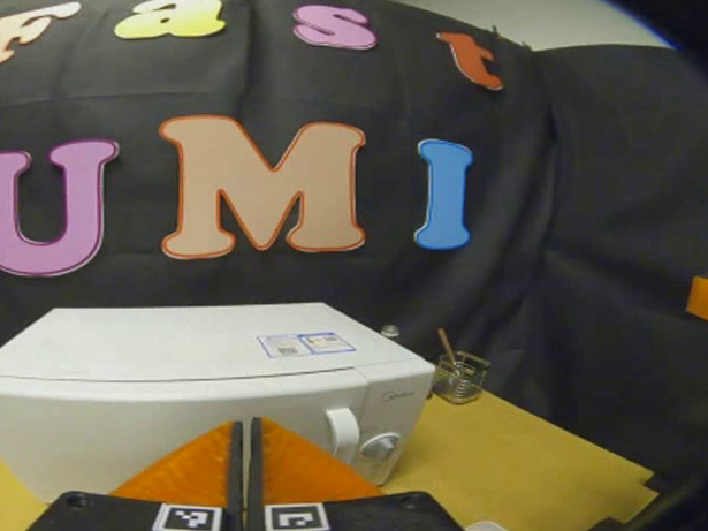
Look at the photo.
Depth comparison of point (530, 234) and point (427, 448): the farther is point (530, 234).
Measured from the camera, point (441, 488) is 0.40 m away.
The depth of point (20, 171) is 0.38 m.
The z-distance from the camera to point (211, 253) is 0.56 m.
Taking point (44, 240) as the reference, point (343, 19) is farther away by 0.16 m.
